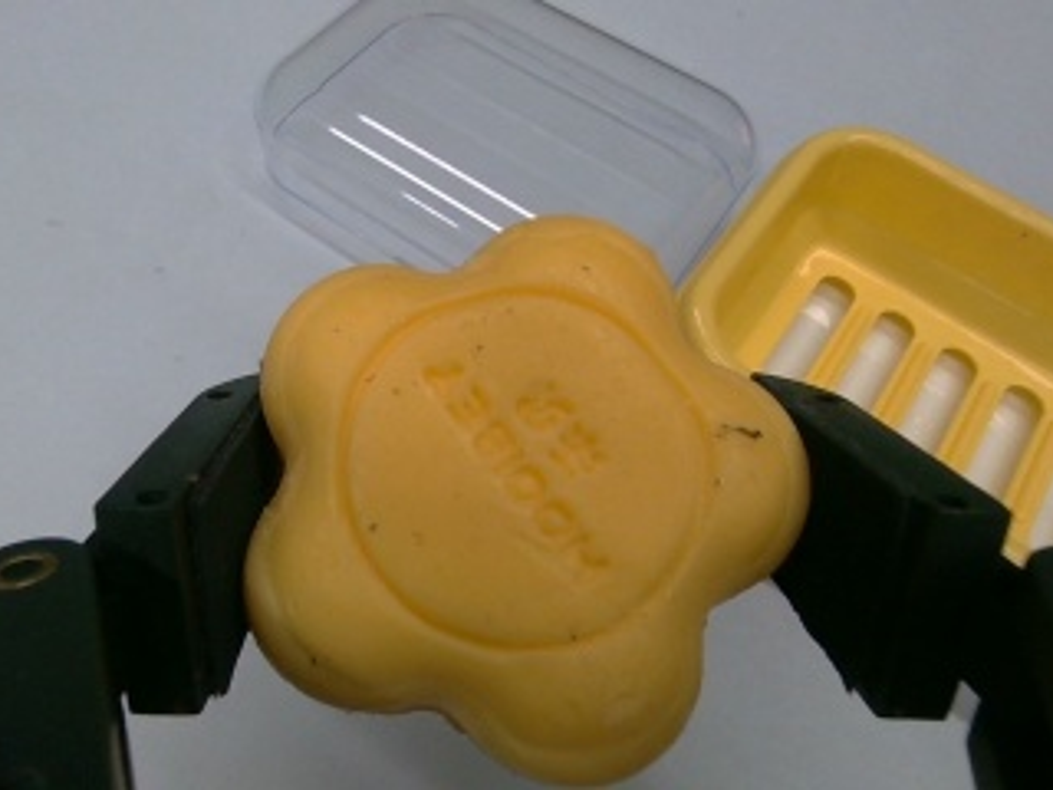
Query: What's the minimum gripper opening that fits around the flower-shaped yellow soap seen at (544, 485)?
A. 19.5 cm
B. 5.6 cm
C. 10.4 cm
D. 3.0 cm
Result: B.
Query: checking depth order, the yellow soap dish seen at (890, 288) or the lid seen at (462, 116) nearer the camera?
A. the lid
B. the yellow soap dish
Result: B.
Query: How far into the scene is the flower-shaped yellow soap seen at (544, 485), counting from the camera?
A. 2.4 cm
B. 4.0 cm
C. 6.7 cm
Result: C.
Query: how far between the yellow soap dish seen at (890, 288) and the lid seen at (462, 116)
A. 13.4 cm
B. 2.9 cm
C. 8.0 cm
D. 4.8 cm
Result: A.
